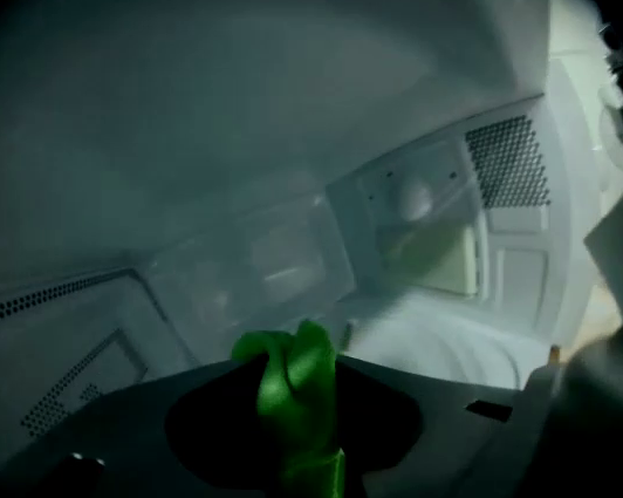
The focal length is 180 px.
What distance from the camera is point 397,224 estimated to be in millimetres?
189

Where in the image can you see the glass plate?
(447, 347)

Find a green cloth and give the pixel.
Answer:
[299,417]

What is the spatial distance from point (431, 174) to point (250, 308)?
0.257m

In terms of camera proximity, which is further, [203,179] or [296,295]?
[296,295]

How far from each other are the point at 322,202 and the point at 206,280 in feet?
0.661

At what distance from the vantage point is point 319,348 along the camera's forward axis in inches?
3.42

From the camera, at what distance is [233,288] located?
217 mm

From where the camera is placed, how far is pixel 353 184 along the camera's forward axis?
0.724 ft

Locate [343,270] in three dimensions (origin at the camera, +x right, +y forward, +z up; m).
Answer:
(0.052, 0.285, -0.034)

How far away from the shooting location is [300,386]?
77mm

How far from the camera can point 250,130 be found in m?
0.091

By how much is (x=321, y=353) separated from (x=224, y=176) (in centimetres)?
13.8

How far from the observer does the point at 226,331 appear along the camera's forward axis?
8.27 inches

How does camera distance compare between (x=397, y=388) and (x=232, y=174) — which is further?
(x=232, y=174)

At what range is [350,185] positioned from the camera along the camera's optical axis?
0.225m

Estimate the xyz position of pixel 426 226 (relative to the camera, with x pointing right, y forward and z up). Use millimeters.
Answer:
(113, 161, 23)

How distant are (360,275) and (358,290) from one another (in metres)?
0.023

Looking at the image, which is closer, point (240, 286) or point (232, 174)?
point (232, 174)
